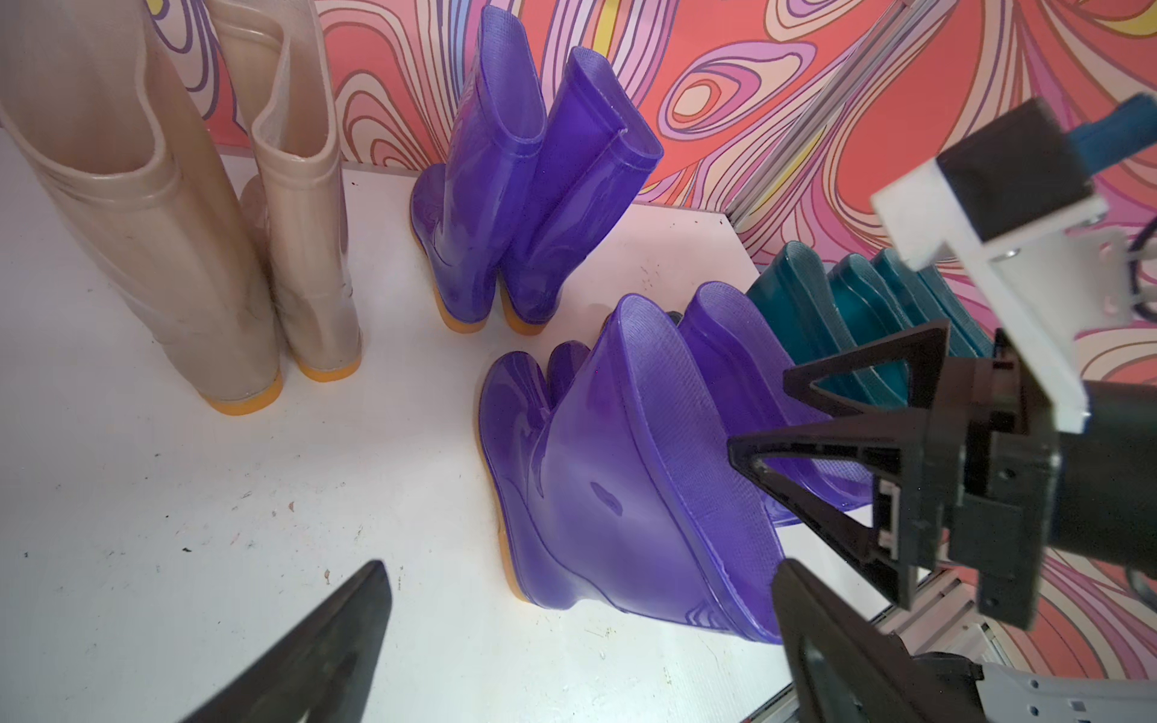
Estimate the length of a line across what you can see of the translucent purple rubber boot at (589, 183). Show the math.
True span ~ 25.3 cm
Opposite edges: (544, 324), (621, 88)
Span in the image = sqrt((621 - 544)**2 + (324 - 88)**2) = 248 px
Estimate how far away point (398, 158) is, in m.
0.59
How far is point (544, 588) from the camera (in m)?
0.34
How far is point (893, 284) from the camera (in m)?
0.40
